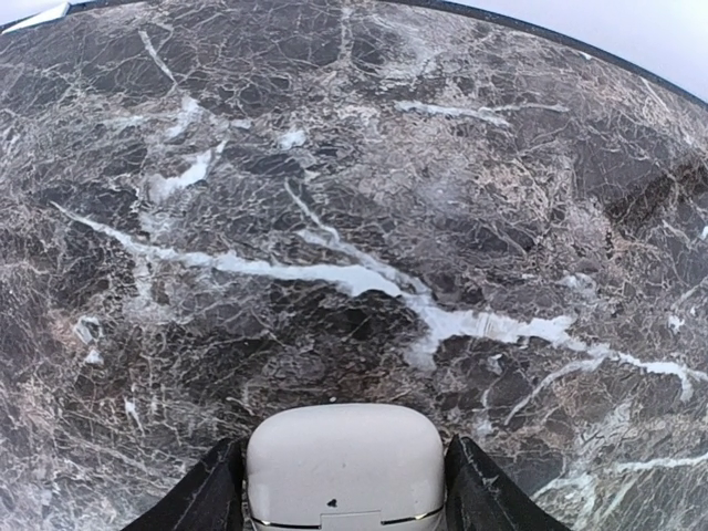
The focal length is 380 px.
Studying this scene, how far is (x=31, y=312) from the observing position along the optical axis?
105 millimetres

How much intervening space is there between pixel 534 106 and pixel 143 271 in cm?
16.6

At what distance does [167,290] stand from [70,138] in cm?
8.2

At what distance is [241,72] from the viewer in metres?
0.13

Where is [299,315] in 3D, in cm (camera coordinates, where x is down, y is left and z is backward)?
(1.5, 1.3, -11.3)

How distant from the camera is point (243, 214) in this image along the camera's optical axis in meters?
0.12

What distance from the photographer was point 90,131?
0.400ft

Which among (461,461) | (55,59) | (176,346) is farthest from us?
(55,59)

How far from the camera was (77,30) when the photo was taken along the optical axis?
0.442 feet

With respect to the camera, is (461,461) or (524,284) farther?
(524,284)

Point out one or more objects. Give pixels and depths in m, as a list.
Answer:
- white charging case (346, 460): 0.083 m

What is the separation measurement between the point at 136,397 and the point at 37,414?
0.04 m

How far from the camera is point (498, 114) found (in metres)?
0.14

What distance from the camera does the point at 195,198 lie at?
0.12 m

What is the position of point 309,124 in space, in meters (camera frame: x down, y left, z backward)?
(-0.050, 0.012, -0.128)

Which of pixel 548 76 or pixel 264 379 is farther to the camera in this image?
pixel 548 76

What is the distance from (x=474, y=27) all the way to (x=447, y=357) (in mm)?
150

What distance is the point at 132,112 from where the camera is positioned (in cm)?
12.5
